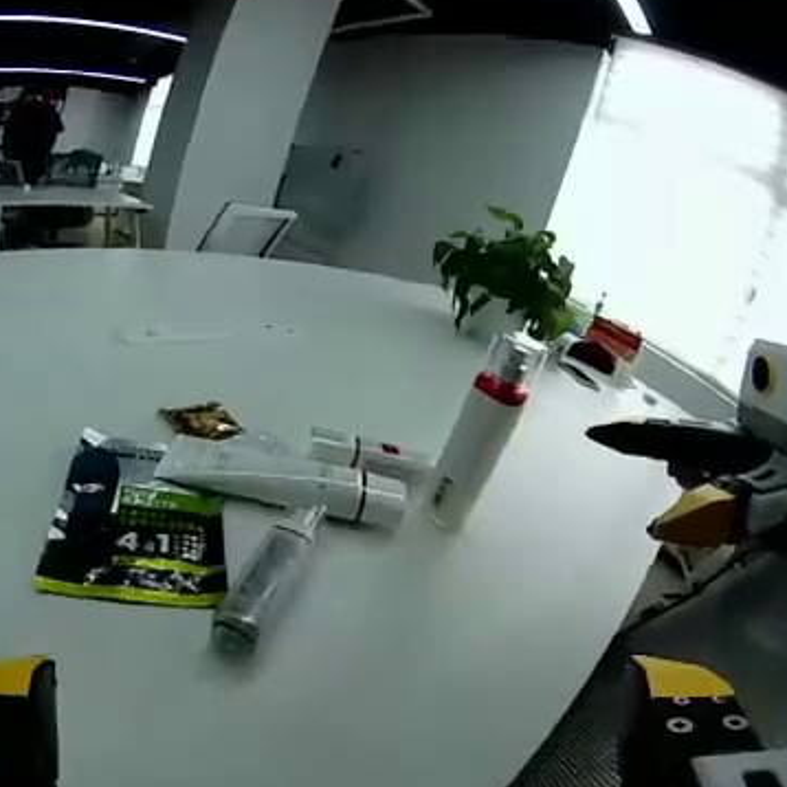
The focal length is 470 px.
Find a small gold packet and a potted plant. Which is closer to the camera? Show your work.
Small gold packet: pixel (201, 423), depth ~ 41.3 cm
Potted plant: pixel (511, 275), depth ~ 97.1 cm
Comparison: 41.3 < 97.1
Answer: small gold packet
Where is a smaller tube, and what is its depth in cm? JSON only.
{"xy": [370, 451], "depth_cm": 40.0}
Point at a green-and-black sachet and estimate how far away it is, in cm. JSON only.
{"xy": [137, 528], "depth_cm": 28.1}
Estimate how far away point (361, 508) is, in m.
0.344
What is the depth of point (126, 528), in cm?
27.8
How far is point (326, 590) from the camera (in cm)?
29.4
